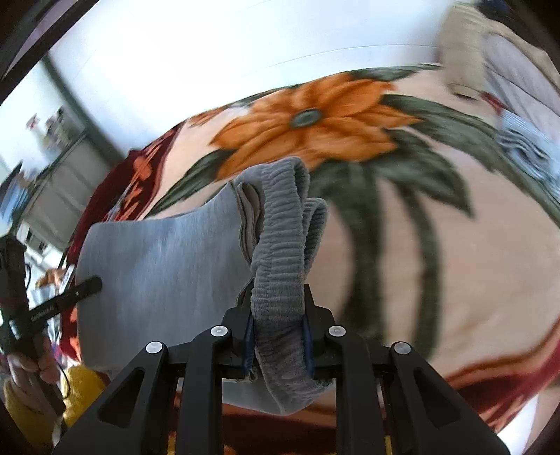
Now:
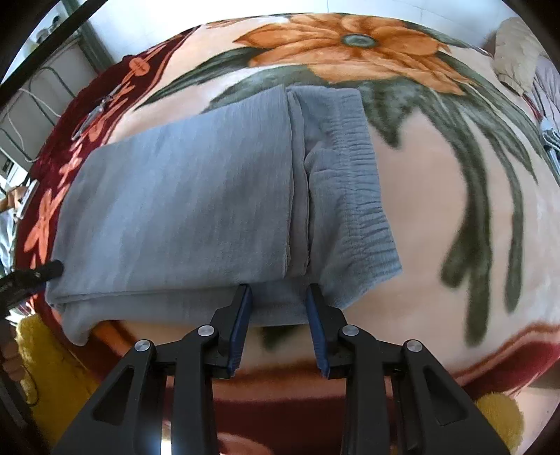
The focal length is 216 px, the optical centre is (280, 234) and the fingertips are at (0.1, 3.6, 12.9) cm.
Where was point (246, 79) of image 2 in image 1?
[216, 191]
